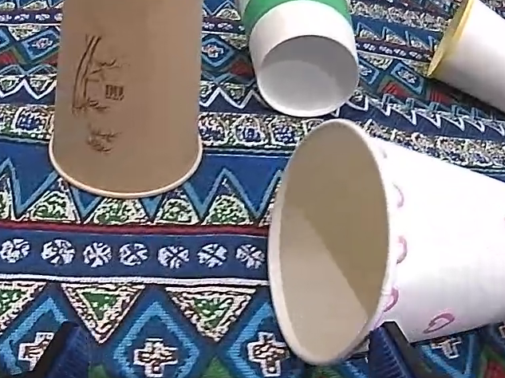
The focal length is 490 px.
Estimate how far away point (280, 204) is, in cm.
17.5
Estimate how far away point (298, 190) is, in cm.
16.8
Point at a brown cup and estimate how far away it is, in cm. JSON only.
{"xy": [128, 93], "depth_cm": 17.0}
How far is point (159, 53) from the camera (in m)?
0.164
